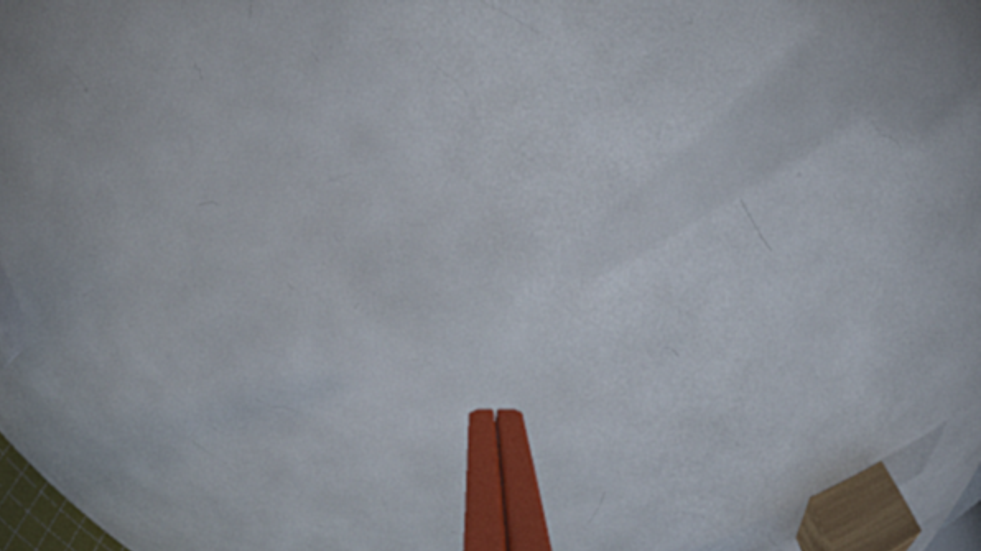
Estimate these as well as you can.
[INFO] sideways and up-down fingertip shift to the cube: Right: 229 mm, down: 120 mm.
[INFO] forward gap from fingertips along the gripper's pointing direction to the surface at (573,318): 40 mm.
[INFO] lateral correction for the surface at (573,318): Right.
[INFO] the surface at (958,341) offset left or right of the jaws: Right: 274 mm.
